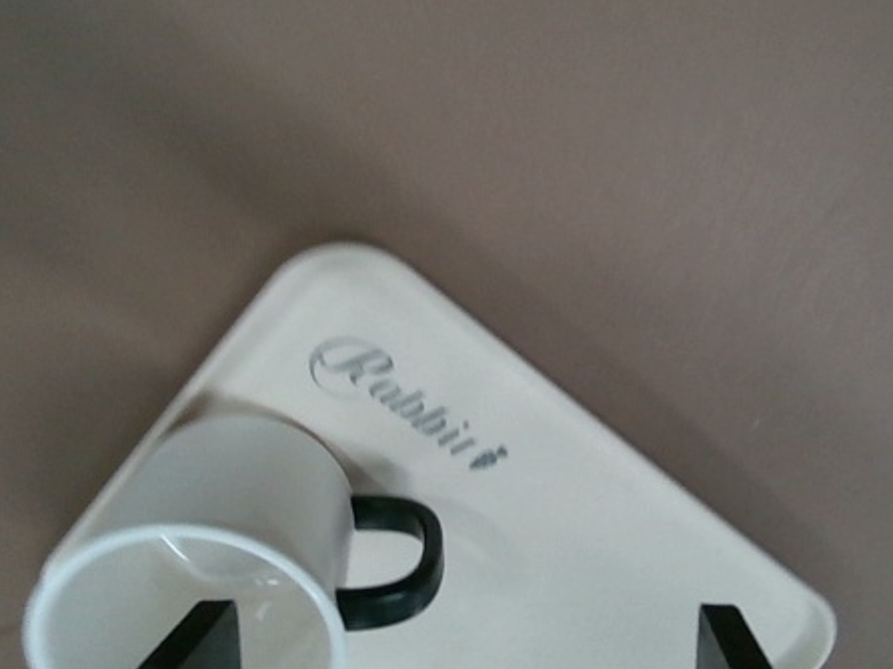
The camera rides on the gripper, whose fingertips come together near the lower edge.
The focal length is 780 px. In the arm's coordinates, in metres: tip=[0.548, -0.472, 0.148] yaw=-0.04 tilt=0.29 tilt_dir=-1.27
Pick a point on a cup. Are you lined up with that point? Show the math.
Cup: pixel (241, 513)
Where the gripper would land: (451, 376)
Error right in the picture ~ -0.069 m
Error up in the picture ~ -0.017 m
Picture right, in the arm's axes = (cos(yaw), sin(yaw)) = (cos(-0.04), sin(-0.04)) = (0.999, -0.040)
Picture up, in the arm's axes = (-sin(yaw), cos(yaw)) = (0.040, 0.999)
Move = error right * picture right + error up * picture up = -0.069 * (0.999, -0.040) + (-0.017) * (0.040, 0.999) = (-0.070, -0.014) m
New position = tip + move = (0.548, -0.472) + (-0.070, -0.014) = (0.478, -0.486) m
Length of the move = sqrt((-0.070)**2 + (-0.014)**2) = 0.071 m
Lined up (within 0.02 m)? 0.071 >= 0.02, so no
